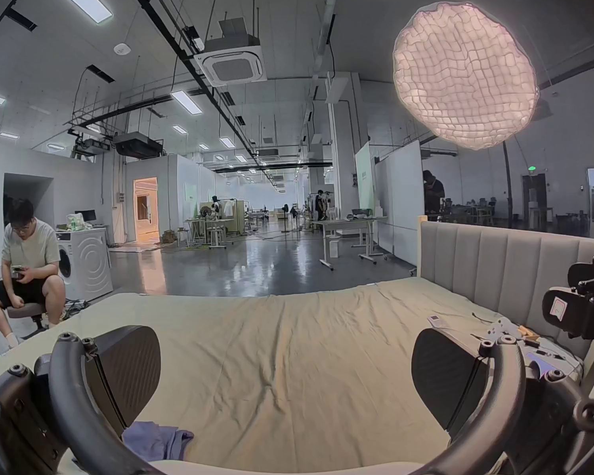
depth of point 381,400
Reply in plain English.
Approximately 0.5 metres.
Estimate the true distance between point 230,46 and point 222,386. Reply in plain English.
About 3.7 metres, straight-line.
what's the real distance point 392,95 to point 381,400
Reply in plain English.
About 8.5 metres.
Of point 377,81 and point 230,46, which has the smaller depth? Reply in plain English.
Point 230,46 is closer to the camera.
